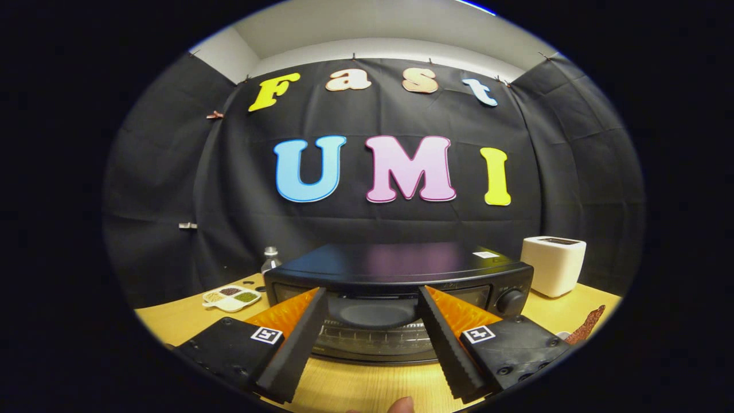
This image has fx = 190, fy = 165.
Operator: Work out how far the point at (366, 189) is from the camera's viewpoint. (Unit: centimeters)
Robot: 70.9
Operator: Give me the range from the camera to the point at (316, 131). (Unit: centimeters)
Robot: 73.0
Operator: Could you estimate how much farther the point at (514, 202) is from the camera than the point at (444, 284) (centimeters)?
Robot: 52.0
Operator: Does the camera see the point at (432, 207) at a greater distance than the point at (455, 285)?
Robot: yes
Operator: Please report the distance between the lens and the point at (215, 171). (Unit: centimeters)
Robot: 70.6
Operator: Measure the straight-line distance from the point at (215, 171) to the point at (444, 284). (Unit: centimeters)
Robot: 109.6
